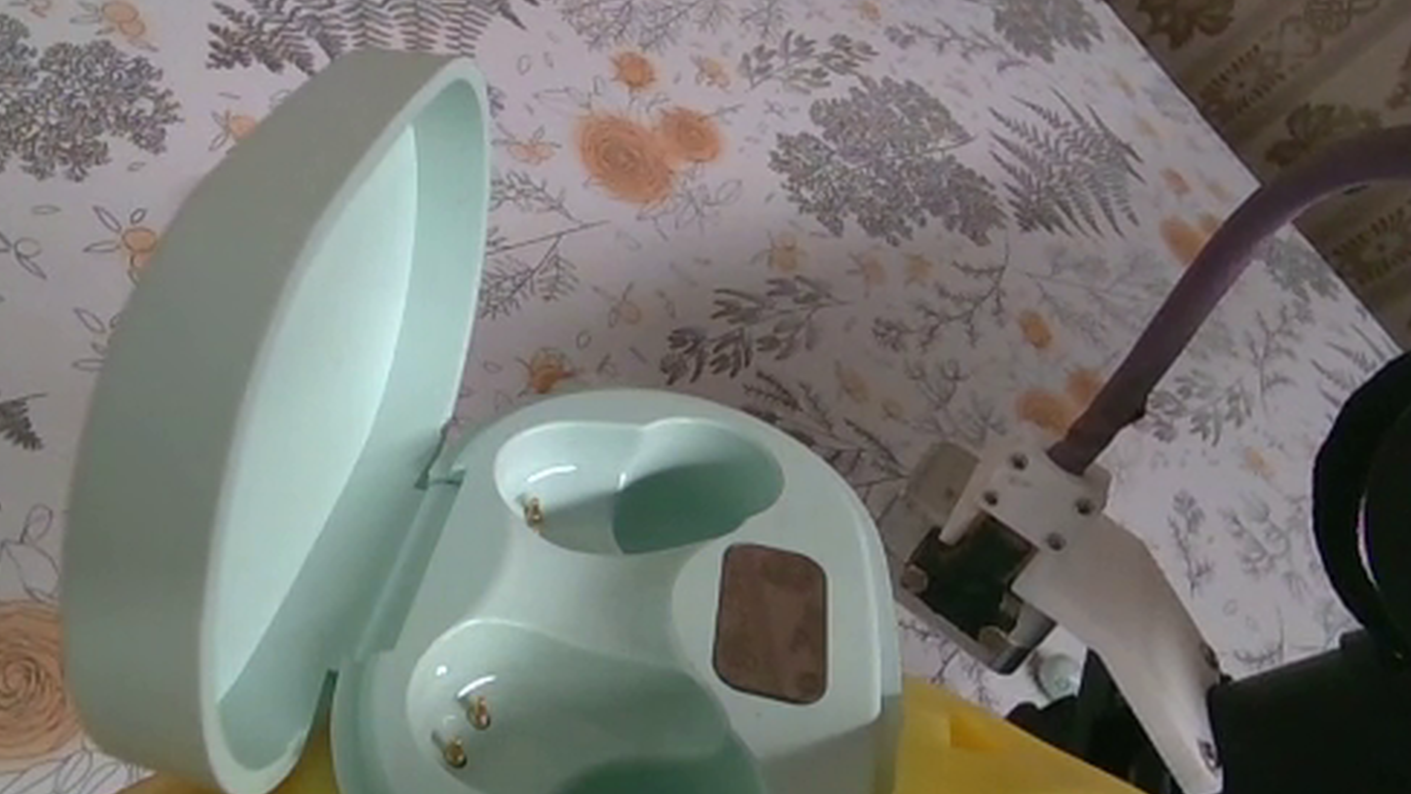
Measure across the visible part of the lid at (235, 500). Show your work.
Actual size ≈ 4.9 cm
Edges: (140, 763), (398, 52)
Size in pixels = √((398 − 140)² + (763 − 52)²) = 756 px
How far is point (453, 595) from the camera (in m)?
0.09
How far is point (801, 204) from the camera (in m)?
0.50
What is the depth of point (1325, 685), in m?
0.22
